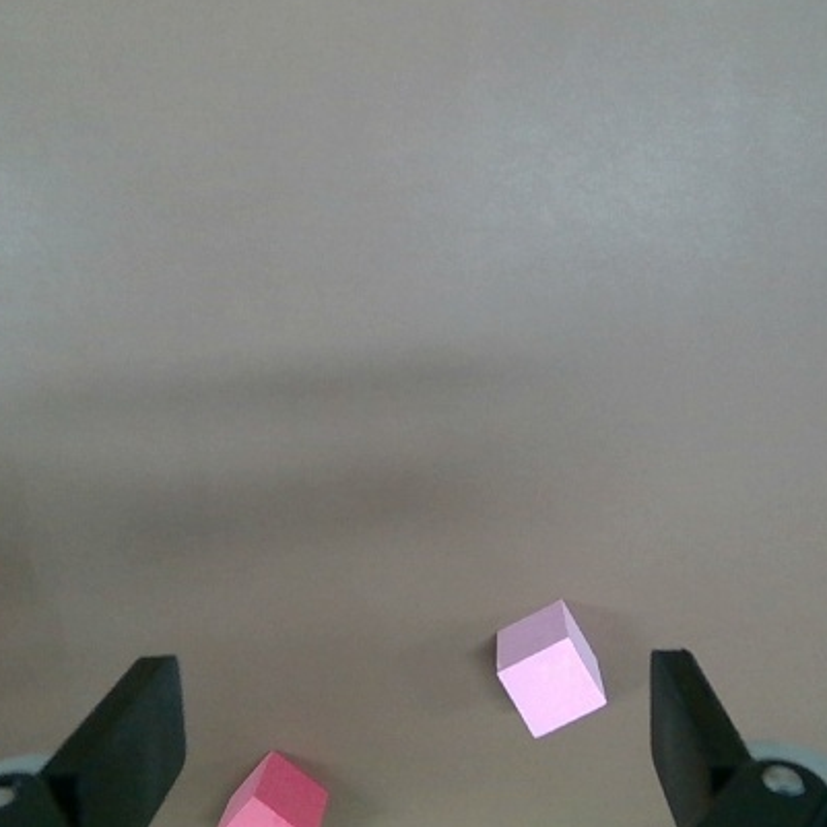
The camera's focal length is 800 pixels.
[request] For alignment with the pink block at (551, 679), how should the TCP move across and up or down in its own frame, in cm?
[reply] Go 7.3 cm right and 20.9 cm down.
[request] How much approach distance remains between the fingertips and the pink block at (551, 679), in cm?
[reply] Around 38.9 cm forward.
